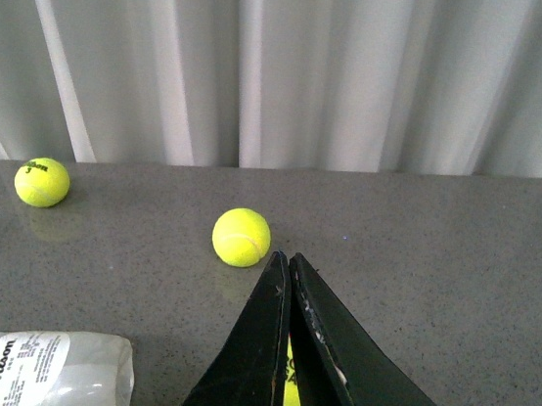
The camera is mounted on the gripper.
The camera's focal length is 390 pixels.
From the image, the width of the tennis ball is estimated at 7 cm.
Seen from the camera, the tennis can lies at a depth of 26 cm.
